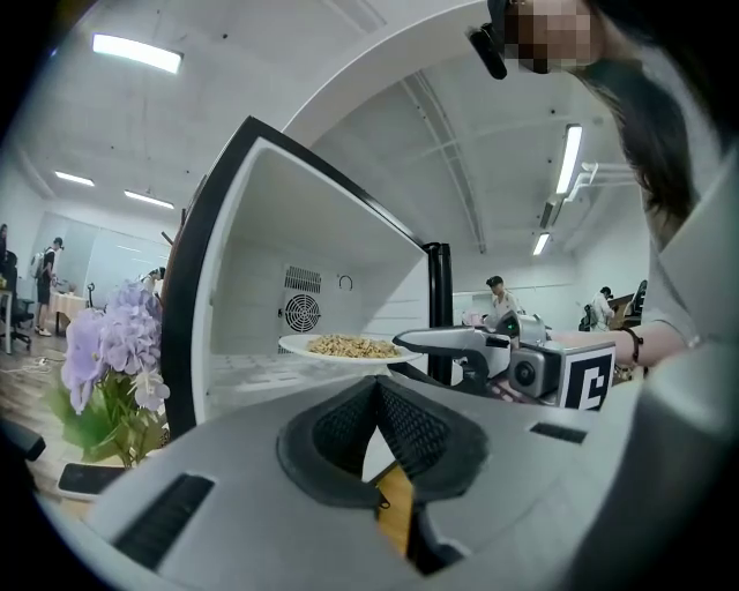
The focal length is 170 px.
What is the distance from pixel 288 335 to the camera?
0.33m

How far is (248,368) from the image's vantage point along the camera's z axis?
185 millimetres

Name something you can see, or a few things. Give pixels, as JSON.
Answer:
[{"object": "plate", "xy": [304, 343]}]

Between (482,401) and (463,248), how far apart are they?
18.185 ft

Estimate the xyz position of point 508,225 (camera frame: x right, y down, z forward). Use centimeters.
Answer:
(325.9, -162.0, 334.4)

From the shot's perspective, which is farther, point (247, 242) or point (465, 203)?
point (465, 203)

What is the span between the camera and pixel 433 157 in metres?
2.06

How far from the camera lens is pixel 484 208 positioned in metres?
2.97

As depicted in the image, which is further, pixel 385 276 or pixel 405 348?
pixel 385 276

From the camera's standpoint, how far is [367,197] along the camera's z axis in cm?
23.3

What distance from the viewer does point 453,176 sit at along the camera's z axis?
2.29 metres

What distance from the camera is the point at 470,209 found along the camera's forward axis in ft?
9.96

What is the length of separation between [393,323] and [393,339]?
0.794 ft

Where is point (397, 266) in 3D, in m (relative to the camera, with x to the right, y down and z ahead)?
(0.064, -0.067, 0.412)

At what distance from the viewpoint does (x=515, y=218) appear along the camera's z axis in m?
3.04

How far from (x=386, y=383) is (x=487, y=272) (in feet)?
19.43

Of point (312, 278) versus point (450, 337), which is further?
point (312, 278)

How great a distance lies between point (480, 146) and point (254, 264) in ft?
9.78
